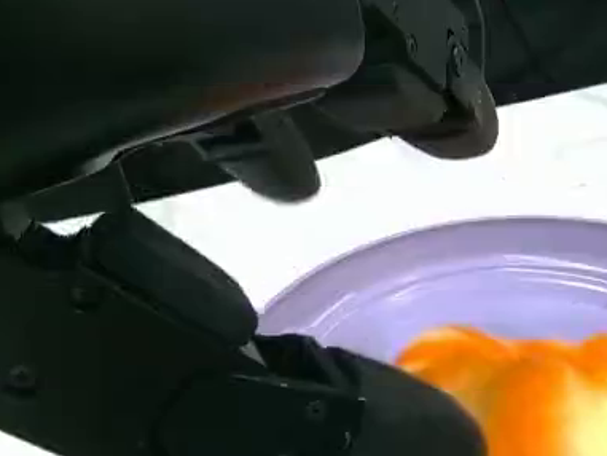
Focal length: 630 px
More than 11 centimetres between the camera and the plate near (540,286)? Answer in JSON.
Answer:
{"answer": true}
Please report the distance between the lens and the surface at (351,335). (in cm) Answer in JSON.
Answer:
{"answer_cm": 27.0}
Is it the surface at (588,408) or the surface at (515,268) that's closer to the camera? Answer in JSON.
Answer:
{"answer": "surface at (588,408)"}
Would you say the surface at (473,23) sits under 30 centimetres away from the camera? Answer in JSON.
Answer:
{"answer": false}
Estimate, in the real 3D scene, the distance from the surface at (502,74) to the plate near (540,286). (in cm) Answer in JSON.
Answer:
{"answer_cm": 57.9}
